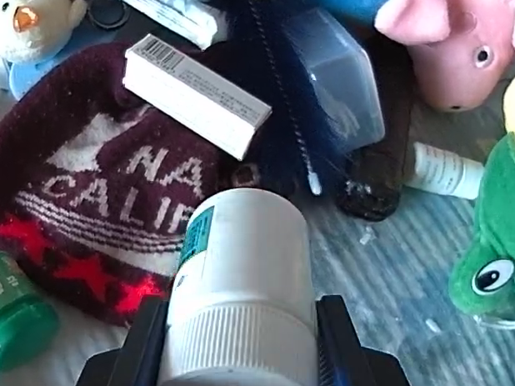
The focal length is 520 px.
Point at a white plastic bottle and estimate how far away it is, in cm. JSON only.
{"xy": [237, 383], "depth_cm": 9.1}
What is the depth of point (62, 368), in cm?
22.9
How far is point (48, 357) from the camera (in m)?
0.230
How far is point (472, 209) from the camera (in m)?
0.316
